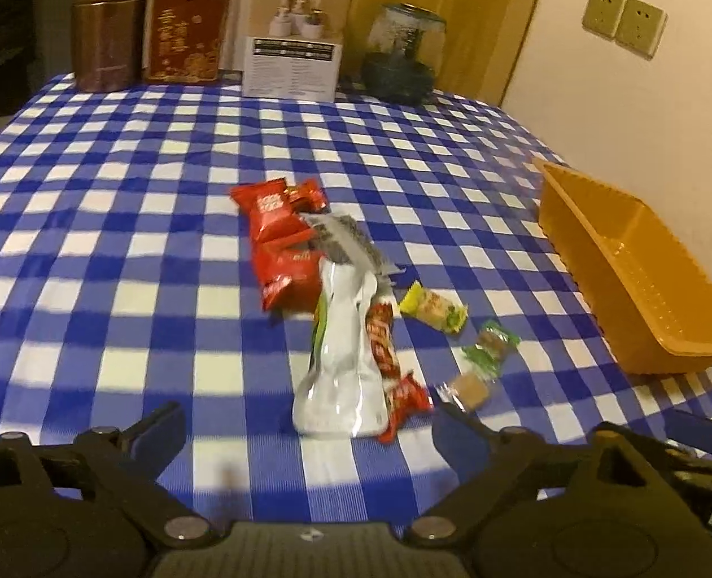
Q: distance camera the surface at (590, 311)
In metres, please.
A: 0.357 metres
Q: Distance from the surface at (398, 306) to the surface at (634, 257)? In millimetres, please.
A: 385 millimetres
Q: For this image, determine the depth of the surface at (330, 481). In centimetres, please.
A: 19.5 centimetres
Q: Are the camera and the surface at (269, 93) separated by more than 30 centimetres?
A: yes
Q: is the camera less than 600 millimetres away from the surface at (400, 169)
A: yes
